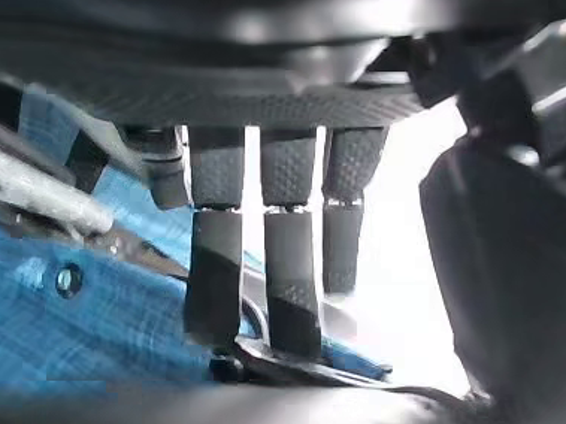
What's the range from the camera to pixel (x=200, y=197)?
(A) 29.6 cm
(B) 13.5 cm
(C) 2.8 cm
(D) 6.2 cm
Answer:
B
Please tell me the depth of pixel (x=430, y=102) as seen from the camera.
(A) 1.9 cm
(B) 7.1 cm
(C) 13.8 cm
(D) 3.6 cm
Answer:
B
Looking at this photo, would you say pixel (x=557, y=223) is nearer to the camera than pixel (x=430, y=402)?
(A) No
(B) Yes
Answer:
B
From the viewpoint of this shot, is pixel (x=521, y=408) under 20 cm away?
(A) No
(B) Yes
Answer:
B
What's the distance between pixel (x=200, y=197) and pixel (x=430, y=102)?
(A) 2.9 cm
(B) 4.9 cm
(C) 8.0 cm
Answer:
C
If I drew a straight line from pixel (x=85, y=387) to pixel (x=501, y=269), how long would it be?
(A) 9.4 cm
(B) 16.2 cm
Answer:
B
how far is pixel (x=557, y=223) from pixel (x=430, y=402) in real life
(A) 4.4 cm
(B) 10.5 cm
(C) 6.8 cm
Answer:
A
